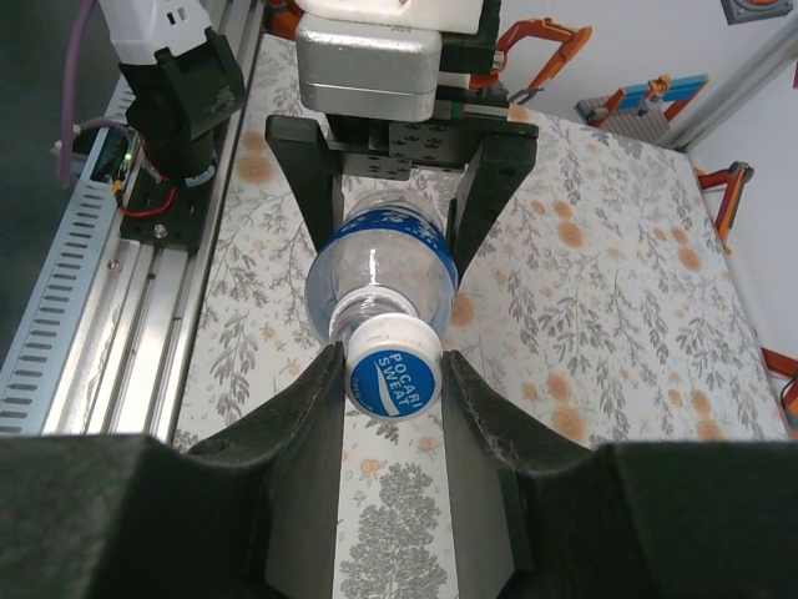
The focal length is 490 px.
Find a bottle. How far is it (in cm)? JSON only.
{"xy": [380, 287], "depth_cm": 16.9}
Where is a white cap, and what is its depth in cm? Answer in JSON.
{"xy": [394, 350], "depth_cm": 13.4}
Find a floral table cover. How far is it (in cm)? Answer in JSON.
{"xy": [600, 315], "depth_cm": 60.1}
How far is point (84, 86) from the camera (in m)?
0.52
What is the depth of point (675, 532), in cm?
3.1
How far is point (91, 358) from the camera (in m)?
0.40
